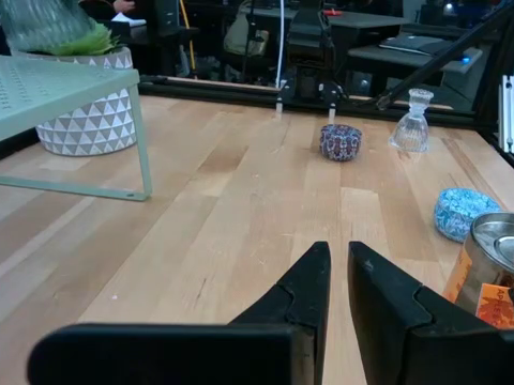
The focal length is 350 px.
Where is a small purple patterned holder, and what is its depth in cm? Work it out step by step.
Position in the image: (339, 138)
Edge pixels: (320, 142), (360, 142)
Size in the image = 360 - 320 = 40 px
Real size ~ 5.9 cm
Distance = focal length * real size / size in the image = 350 * 5.9 / 40 = 51.6 cm
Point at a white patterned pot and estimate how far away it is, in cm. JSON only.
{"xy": [90, 132], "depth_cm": 45.4}
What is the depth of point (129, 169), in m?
0.451
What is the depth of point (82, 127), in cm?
44.8
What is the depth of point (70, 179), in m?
0.417
